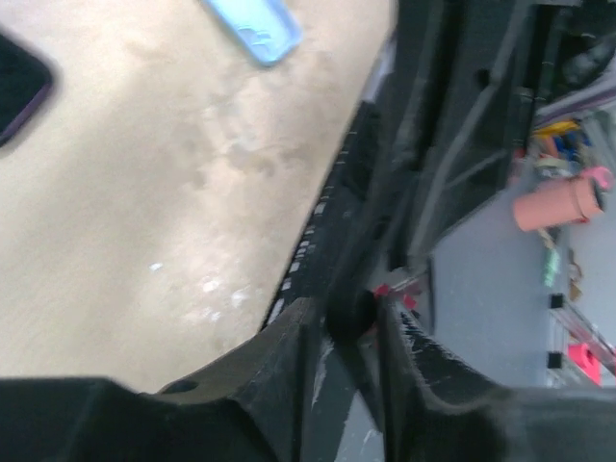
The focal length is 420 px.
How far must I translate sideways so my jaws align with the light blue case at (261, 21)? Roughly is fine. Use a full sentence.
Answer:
Laterally, the light blue case lies away from the gripper tips by 104 millimetres left.
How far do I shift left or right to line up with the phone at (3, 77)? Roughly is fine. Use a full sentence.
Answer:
Lining my fingers up with the phone at (3, 77) takes a sideways move of 216 millimetres left.
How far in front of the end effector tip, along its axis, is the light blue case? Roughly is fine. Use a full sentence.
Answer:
Moving straight along its axis, the tool tip reaches the level of the light blue case after 362 millimetres.
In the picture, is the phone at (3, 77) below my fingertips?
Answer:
No.
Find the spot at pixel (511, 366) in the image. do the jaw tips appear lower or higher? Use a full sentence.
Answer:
In the image, the jaw tips appear higher than the spot at pixel (511, 366).
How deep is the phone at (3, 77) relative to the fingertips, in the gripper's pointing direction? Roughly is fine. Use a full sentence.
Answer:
For the fingertips to be even with the phone at (3, 77), the arm must advance 158 millimetres.
